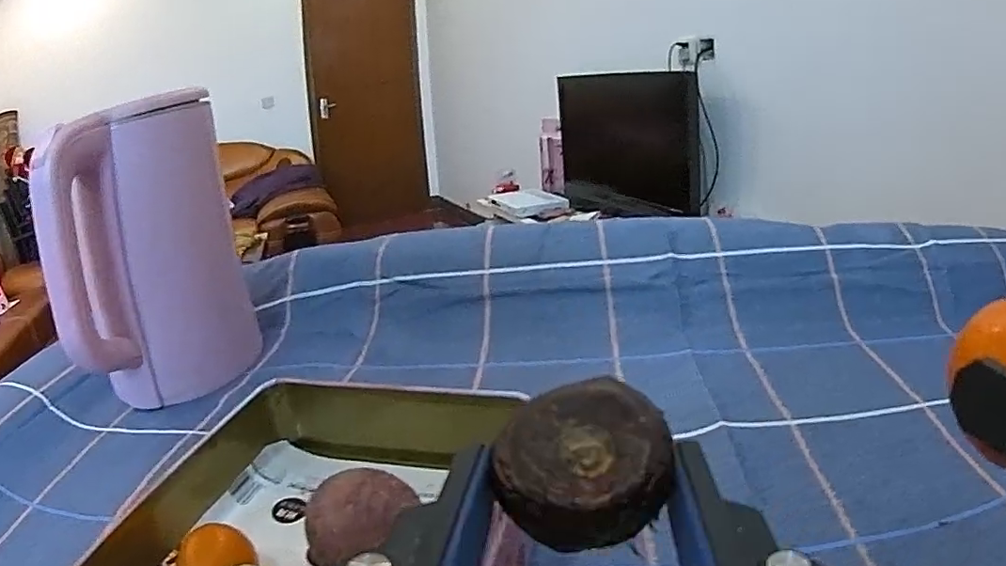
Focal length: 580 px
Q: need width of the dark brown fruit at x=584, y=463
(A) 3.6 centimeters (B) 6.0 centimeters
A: (A) 3.6 centimeters
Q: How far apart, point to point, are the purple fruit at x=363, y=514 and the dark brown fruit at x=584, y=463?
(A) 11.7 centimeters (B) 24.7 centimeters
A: (A) 11.7 centimeters
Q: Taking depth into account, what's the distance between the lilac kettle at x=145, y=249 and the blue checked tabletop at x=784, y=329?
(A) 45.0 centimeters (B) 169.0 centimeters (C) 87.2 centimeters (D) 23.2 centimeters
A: (A) 45.0 centimeters
